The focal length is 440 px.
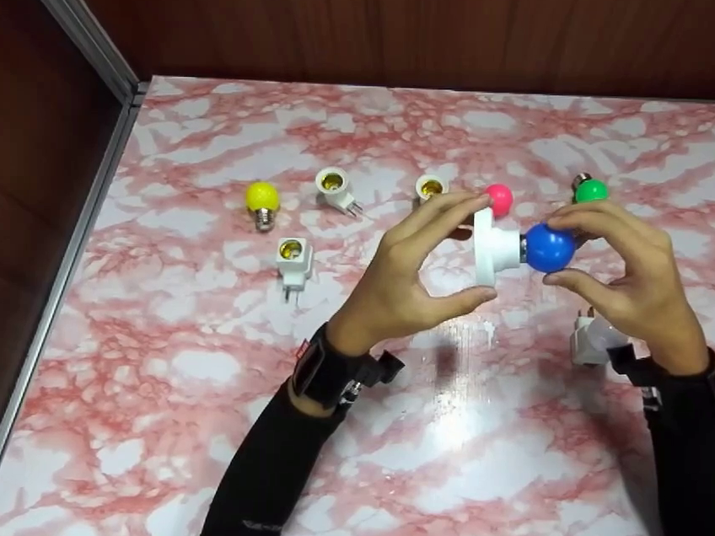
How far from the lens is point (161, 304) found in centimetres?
62.8

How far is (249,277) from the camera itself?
63.5cm

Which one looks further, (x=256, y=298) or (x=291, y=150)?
(x=291, y=150)

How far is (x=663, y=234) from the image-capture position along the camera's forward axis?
327mm

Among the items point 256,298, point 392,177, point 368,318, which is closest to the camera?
point 368,318

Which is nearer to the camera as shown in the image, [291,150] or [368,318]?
[368,318]

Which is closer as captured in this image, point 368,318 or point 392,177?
point 368,318

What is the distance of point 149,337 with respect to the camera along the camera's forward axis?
1.999 feet

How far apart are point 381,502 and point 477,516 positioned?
0.108 metres

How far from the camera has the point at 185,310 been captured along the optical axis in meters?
0.621

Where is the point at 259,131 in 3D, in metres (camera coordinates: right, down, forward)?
(-0.152, -0.217, 0.744)

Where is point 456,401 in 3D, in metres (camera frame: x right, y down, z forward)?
(0.121, 0.163, 0.526)

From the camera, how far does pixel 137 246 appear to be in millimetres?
673

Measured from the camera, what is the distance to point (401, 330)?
1.213ft

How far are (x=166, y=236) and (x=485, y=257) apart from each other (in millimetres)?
495

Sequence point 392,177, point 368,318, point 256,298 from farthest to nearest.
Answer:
point 392,177 → point 256,298 → point 368,318

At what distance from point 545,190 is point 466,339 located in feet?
0.882

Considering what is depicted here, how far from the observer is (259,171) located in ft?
2.316

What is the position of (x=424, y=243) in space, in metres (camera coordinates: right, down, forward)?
(0.054, -0.020, 0.355)

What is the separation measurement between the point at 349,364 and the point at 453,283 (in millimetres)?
257

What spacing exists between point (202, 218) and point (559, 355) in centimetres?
53.3

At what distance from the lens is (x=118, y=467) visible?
0.545 m

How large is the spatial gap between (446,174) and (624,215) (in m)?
0.361
